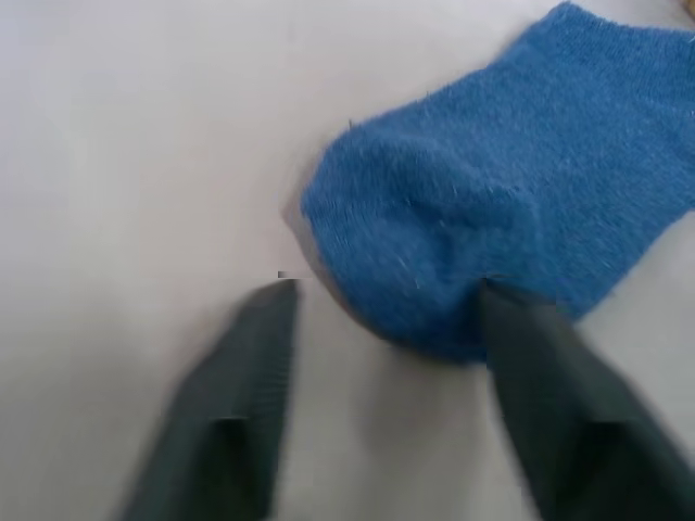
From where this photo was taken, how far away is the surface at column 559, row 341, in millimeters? ~71 mm.
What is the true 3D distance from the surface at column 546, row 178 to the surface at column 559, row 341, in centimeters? ~6.7 cm.
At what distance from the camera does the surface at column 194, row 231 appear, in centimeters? ~10.3 cm.
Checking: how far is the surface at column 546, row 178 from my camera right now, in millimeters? ~122 mm.
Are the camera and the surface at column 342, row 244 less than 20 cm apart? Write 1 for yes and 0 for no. 1
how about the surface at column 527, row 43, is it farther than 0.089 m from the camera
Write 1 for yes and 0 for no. 1
